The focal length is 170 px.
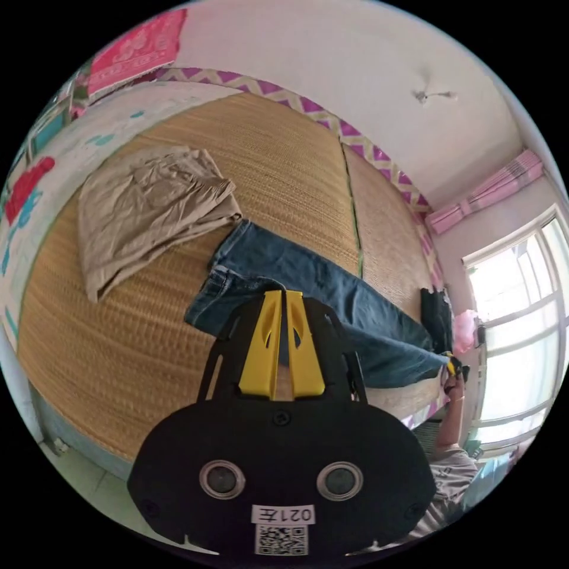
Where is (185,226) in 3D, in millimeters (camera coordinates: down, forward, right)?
(-157, 353, -253)

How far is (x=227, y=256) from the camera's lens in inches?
15.70

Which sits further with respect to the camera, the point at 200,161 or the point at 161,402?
the point at 200,161

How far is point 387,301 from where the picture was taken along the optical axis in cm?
67.2

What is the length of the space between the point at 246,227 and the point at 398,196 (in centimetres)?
198.0

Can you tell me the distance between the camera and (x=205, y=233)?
40.1 centimetres

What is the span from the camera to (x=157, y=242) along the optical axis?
1.020 ft

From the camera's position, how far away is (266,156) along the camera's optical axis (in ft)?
2.036

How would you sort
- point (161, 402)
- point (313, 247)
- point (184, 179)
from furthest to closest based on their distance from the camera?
point (313, 247), point (184, 179), point (161, 402)

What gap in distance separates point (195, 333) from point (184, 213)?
28.8 cm

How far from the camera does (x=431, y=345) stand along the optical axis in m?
0.777

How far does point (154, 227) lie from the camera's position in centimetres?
30.7

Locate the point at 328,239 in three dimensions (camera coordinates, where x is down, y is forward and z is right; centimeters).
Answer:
(-19.3, 60.6, 15.4)

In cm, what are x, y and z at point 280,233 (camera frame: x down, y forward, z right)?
(-17.8, 51.2, -2.2)

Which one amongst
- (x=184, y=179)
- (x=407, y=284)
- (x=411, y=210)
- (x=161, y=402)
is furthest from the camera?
(x=411, y=210)

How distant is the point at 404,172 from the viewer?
4.727ft

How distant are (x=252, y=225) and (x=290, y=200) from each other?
0.233m

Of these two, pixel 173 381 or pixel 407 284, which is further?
pixel 407 284

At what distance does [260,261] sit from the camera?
17.36 inches

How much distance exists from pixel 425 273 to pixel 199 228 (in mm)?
1588

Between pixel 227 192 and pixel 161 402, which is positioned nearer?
pixel 161 402

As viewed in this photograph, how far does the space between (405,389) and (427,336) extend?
1.201 ft

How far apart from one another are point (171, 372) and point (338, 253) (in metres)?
0.634
